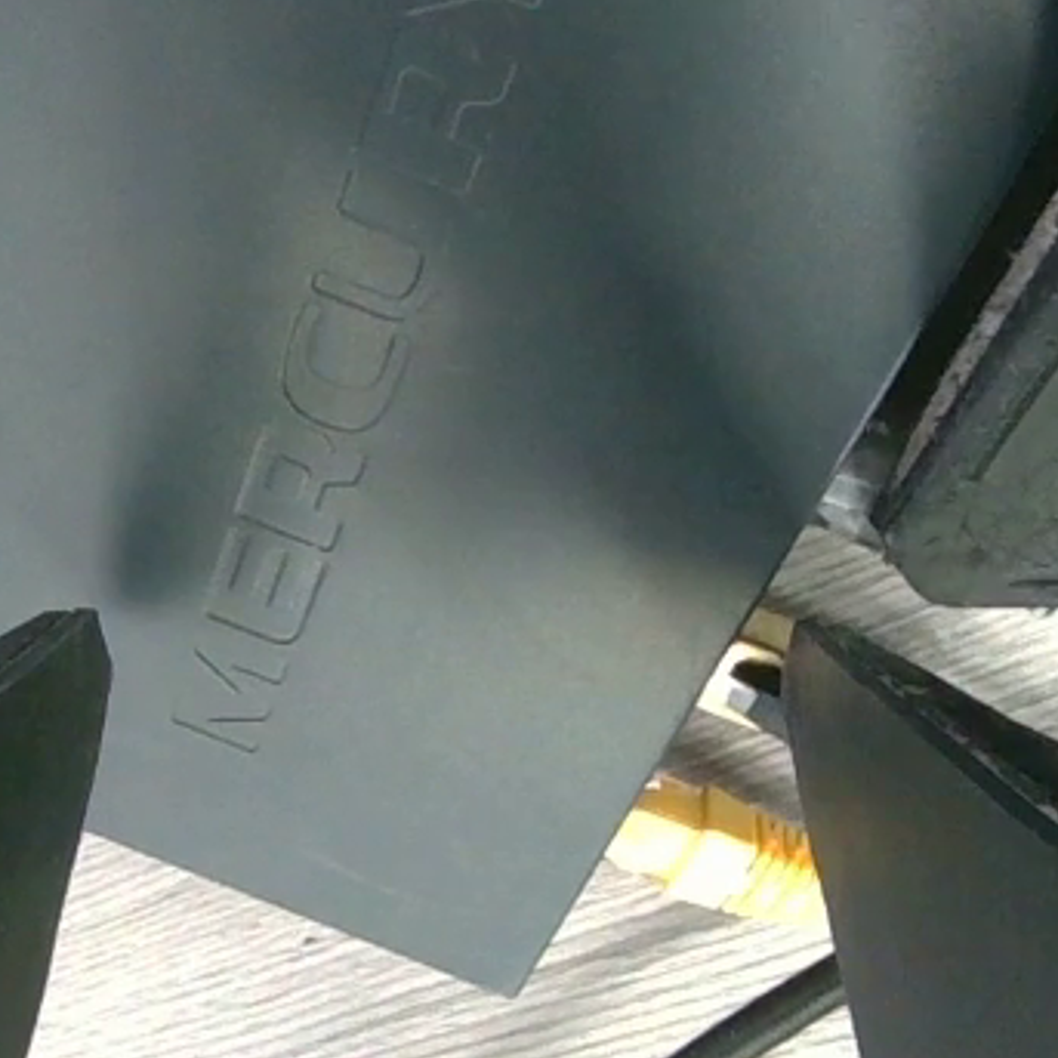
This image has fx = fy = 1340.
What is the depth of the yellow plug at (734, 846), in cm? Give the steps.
True size ≈ 1.5 cm
Opposite edges: (707, 905), (755, 805)
Size in the image = sqrt((755 - 707)^2 + (905 - 805)^2) = 111 px
Distance from the camera = focal length * true size / size in the image = 1340 * 1.5 / 111 = 18.1 cm
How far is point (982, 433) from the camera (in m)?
0.119
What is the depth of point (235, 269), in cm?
13.3
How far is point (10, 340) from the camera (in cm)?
14.2
